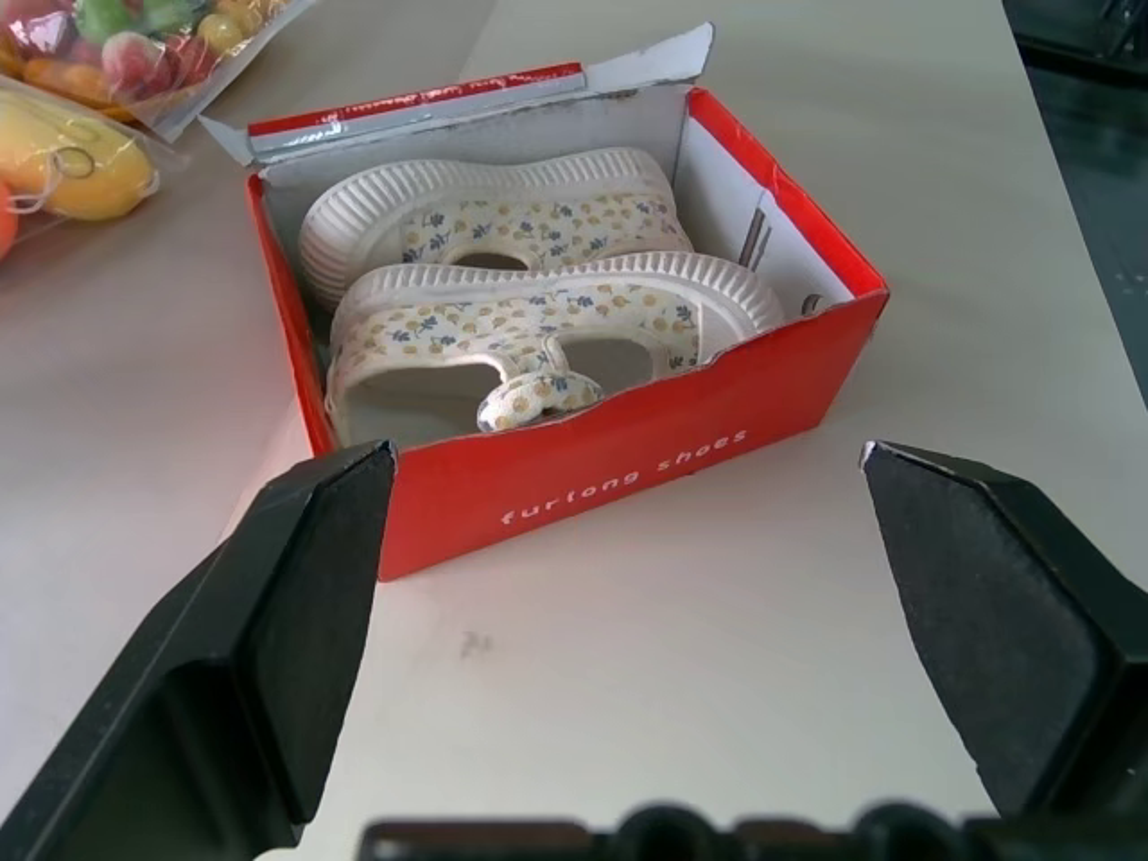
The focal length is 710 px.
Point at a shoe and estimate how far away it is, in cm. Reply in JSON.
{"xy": [567, 210], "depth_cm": 27.3}
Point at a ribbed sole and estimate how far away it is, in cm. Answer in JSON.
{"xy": [356, 210], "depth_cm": 24.4}
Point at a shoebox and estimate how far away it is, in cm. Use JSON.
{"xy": [472, 488], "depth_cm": 20.5}
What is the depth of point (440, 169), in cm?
25.9
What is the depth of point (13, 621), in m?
0.216
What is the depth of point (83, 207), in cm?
30.5
